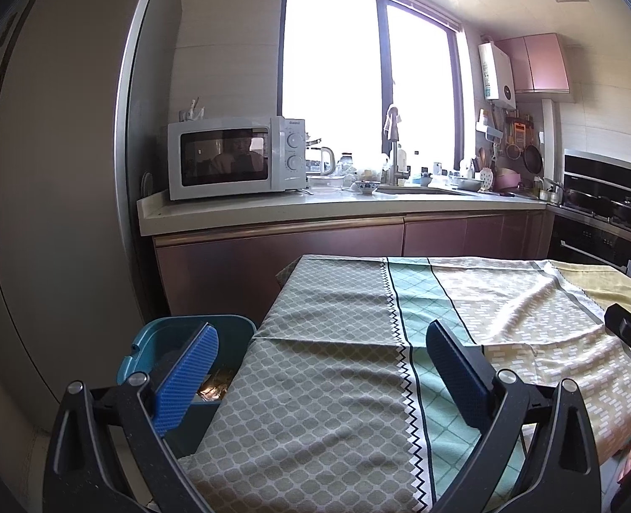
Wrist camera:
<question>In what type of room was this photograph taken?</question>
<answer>A kitchen</answer>
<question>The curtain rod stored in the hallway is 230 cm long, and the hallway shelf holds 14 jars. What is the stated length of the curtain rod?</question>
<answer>The curtain rod is 230 cm long.</answer>
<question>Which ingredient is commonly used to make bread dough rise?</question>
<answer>Yeast</answer>
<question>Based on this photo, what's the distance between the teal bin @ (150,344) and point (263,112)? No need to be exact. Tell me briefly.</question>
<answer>Straight line: 1042 millimetres.</answer>
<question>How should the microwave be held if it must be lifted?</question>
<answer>With firm support from underneath</answer>
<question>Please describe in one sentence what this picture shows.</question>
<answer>The picture shows a domestic kitchen with a cloth-covered surface in the foreground, a counter with a microwave beneath a bright window, and dark gripper jaws at the lower edge.</answer>
